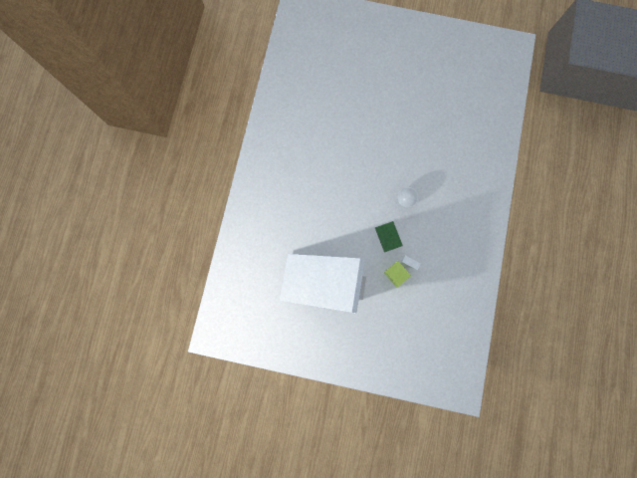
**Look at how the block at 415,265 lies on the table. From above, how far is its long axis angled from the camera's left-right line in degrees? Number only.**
28

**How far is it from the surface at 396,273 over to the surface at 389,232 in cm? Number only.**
12

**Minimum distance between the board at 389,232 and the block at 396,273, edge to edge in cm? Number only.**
3

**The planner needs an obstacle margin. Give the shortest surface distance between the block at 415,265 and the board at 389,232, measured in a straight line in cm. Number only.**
3

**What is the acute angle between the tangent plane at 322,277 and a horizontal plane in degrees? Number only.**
40

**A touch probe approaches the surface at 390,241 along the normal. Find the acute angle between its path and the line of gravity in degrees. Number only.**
6

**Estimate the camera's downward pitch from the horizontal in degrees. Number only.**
81

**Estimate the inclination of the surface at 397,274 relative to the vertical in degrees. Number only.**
89

